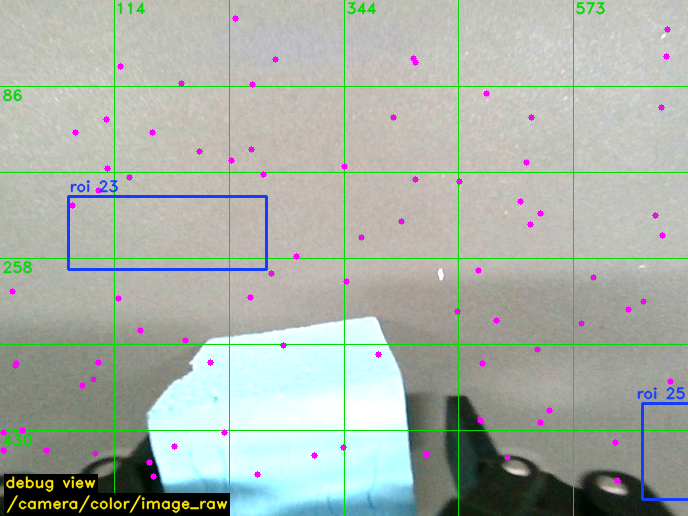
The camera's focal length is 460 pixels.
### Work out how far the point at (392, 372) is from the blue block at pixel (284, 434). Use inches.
1.1 inches.

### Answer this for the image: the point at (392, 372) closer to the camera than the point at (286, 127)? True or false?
True.

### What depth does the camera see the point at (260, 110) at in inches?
6.0 inches.

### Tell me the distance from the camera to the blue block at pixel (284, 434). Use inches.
4.0 inches.

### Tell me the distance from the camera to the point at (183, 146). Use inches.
6.0 inches.

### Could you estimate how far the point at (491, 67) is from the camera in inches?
6.1 inches.

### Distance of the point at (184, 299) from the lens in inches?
6.2 inches.

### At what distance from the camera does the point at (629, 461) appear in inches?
6.9 inches.

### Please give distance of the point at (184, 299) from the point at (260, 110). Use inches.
2.8 inches.

